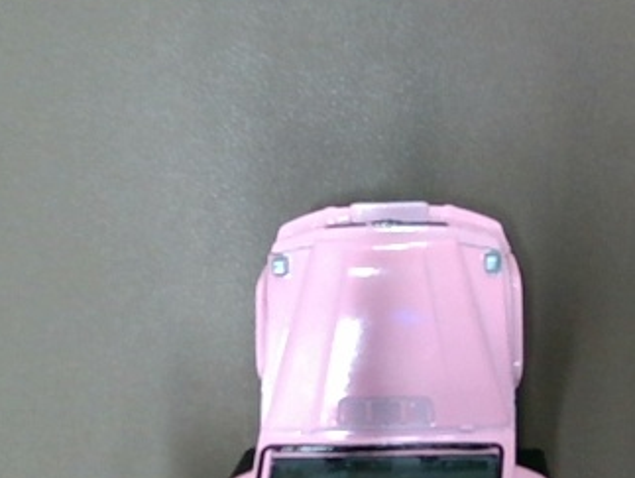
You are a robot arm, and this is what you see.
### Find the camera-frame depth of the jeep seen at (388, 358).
137 mm

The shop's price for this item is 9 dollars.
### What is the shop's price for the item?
9 dollars

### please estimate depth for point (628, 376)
161 mm

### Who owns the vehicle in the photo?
The photo can't tell me who owns it.

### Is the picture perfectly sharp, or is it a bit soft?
The picture is a bit soft and grainy rather than perfectly sharp.

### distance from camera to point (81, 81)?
178 mm

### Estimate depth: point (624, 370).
161 mm

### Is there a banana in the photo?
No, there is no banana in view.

